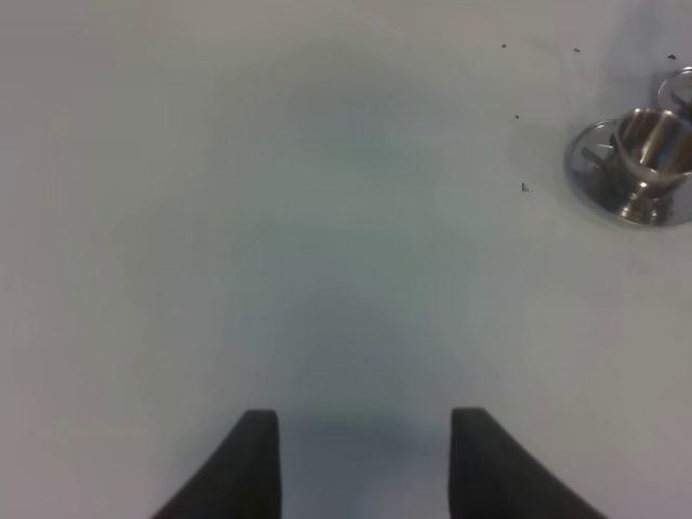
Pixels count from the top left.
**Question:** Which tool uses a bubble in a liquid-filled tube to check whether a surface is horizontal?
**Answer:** A spirit level

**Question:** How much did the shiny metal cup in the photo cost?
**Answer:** I can't tell the cup's price from a photo.

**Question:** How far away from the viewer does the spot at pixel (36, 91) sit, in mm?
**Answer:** 526 millimeters

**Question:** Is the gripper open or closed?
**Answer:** The gripper is open, with a clear gap between its two fingers.

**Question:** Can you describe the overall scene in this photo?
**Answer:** A mostly empty, pale, smooth surface fills the view, with a few small dark specks on it. A shiny metal cup on a saucer sits near the right edge, with part of another saucer behind it. Two dark gripper fingers reach in from the bottom.

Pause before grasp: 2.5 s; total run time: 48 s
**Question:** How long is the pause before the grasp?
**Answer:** The pause before the grasp is 2.5 seconds.

